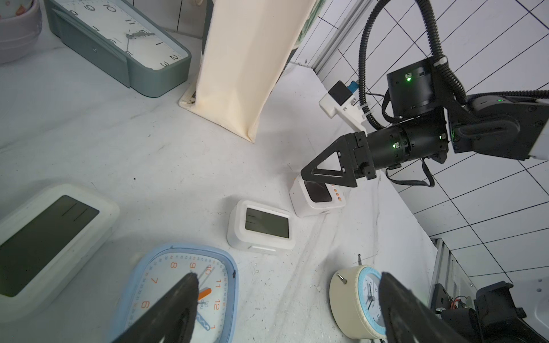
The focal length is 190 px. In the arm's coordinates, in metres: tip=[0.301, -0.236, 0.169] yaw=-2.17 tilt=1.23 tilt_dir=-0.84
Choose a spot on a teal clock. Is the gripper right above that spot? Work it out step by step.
Teal clock: pixel (103, 29)
Spot straight below the gripper: (209, 309)
Error right in the picture ≈ -0.206 m
Error up in the picture ≈ 0.268 m
Picture right, in the arm's axes = (cos(yaw), sin(yaw)) = (cos(-2.17), sin(-2.17)) = (-0.564, -0.826)
Picture up, in the arm's axes = (-sin(yaw), cos(yaw)) = (0.826, -0.564)
Move = error right × picture right + error up × picture up = -0.206 × (-0.564, -0.826) + 0.268 × (0.826, -0.564) = (0.338, 0.019) m
Target = tip + move = (0.301, -0.236) + (0.338, 0.019) = (0.639, -0.217) m
Length of the move = √(0.338² + 0.019²) = 0.339 m
Lined up (within 0.02 m)? 0.339 ≥ 0.02, so no
